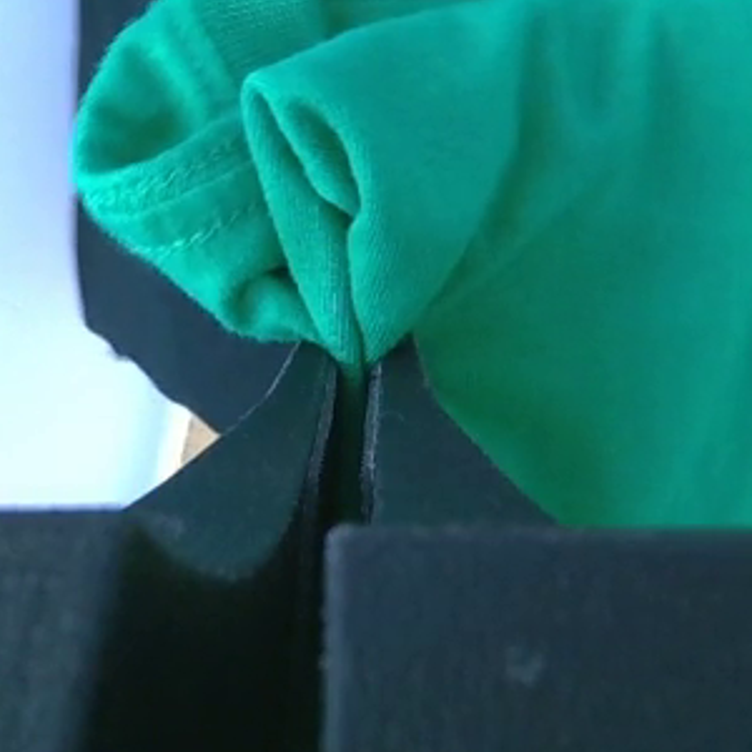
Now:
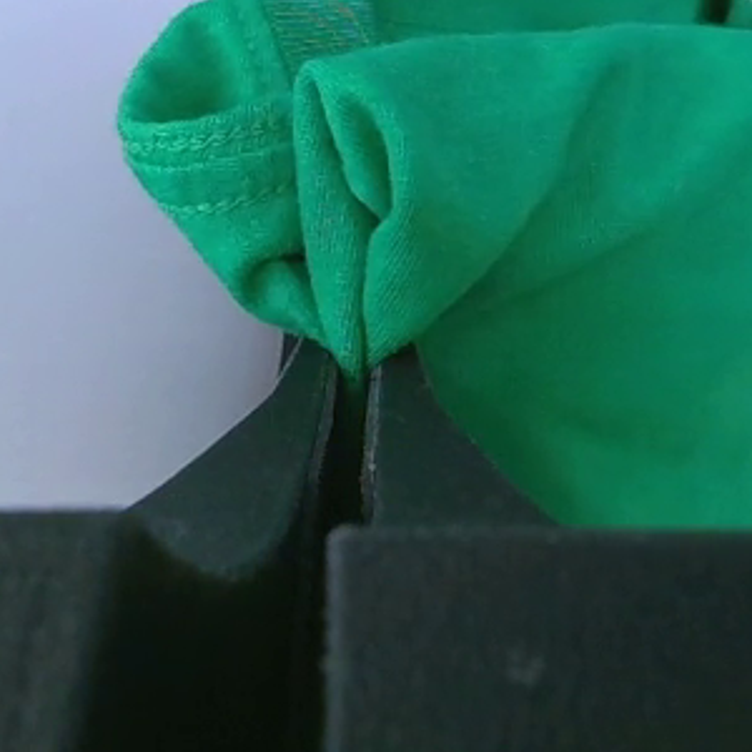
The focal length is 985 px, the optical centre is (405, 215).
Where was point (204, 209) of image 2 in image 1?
moved
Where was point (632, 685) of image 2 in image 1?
on the gripper
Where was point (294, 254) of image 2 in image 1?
moved
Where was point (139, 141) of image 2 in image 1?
moved
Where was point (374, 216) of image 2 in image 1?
moved
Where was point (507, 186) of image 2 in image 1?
moved
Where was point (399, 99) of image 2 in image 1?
moved
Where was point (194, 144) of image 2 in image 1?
moved
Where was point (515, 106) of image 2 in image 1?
moved
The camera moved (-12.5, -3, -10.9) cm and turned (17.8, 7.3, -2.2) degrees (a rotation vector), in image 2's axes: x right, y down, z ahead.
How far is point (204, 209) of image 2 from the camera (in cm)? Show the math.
In image 1: it moved, so can't triangulate
Estimated depth ≈ 13.0 cm
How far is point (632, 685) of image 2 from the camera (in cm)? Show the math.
In image 1: it moves with the camera, so can't triangulate
Estimated depth ≈ 3.0 cm
